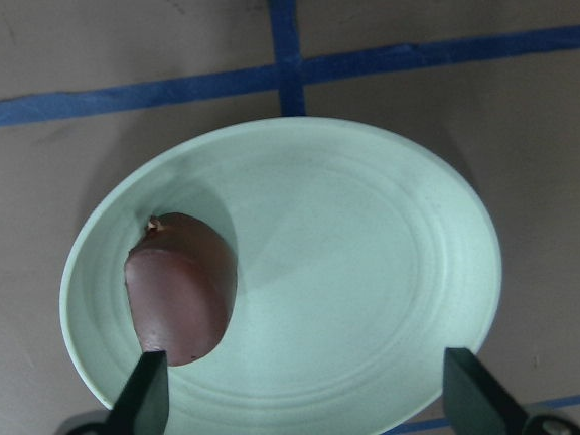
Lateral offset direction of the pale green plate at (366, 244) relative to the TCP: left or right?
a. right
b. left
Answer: a.
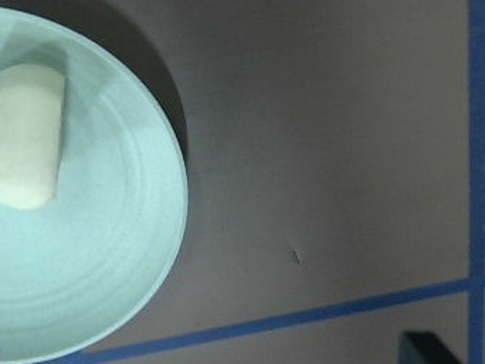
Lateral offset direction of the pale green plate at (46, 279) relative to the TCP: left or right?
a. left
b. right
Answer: a.
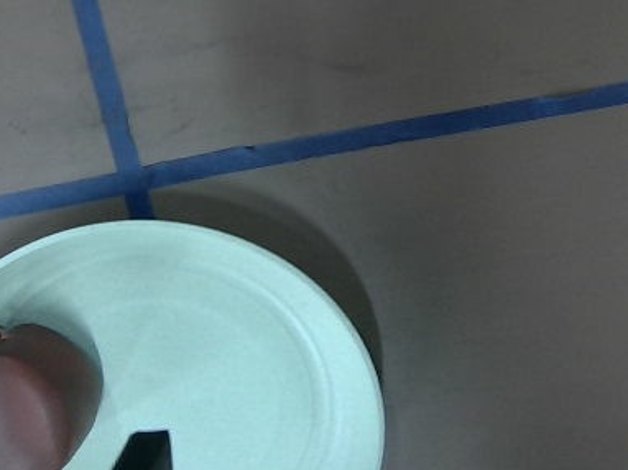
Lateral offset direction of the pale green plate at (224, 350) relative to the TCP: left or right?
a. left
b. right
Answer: a.
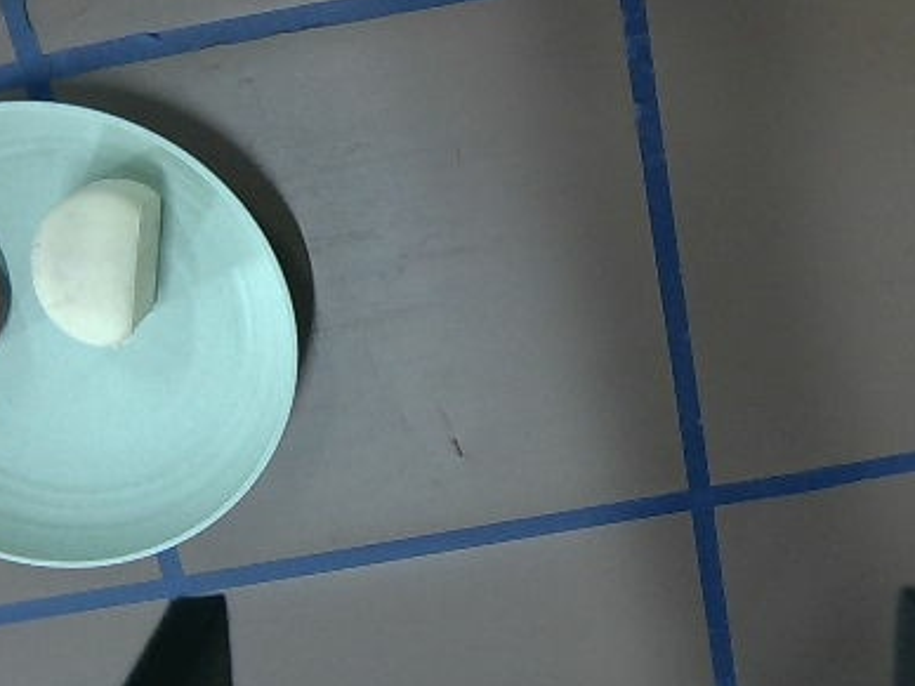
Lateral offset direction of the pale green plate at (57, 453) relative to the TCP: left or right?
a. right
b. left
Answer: b.
